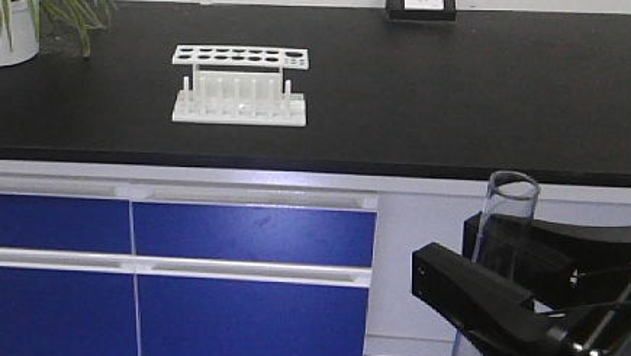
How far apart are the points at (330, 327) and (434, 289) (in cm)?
99.0
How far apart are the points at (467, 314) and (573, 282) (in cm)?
4.5
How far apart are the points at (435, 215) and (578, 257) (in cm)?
127.7
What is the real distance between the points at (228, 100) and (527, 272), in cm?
91.9
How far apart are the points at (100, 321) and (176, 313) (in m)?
0.142
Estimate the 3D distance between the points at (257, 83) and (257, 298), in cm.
36.3
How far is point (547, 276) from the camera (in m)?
0.275
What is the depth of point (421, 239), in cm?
154.2
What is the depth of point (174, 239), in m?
1.178
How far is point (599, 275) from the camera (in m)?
0.269
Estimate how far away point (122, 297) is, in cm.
124.2
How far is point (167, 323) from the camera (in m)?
1.255
